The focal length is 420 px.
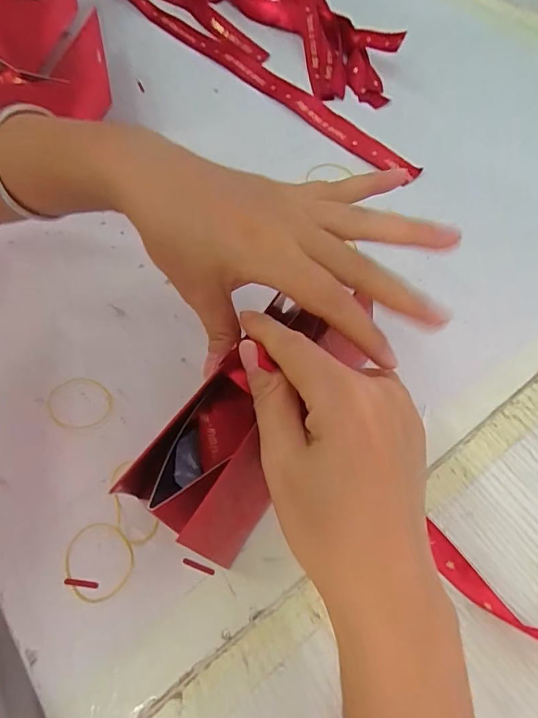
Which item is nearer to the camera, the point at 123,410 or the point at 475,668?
the point at 475,668

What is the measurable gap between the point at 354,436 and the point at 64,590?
7.73 inches

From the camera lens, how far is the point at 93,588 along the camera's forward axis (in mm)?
231

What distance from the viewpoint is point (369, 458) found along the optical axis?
142 millimetres

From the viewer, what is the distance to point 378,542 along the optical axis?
141 mm

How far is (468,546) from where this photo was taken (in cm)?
23.9

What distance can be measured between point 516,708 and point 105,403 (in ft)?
0.923

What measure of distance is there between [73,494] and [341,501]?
186 millimetres

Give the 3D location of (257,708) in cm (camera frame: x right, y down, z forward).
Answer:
(-0.6, 17.3, 20.5)

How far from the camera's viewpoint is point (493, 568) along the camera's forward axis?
0.234 m

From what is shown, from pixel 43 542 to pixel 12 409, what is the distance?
0.304ft

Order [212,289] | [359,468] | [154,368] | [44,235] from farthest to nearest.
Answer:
[44,235] → [154,368] → [212,289] → [359,468]

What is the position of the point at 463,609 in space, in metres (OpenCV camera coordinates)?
(0.103, 0.133, 0.225)

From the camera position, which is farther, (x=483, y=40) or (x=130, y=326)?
(x=483, y=40)

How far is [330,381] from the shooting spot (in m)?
0.150

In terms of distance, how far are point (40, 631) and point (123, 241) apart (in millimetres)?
279

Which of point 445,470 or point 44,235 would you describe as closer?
point 445,470

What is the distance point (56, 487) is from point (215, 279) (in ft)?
0.558

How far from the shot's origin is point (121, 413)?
10.98 inches

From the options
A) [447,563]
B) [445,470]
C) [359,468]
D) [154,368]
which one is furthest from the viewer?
[154,368]

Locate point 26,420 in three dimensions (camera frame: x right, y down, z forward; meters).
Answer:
(-0.162, 0.041, 0.277)

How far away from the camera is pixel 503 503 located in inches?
9.84

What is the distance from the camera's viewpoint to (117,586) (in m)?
0.231
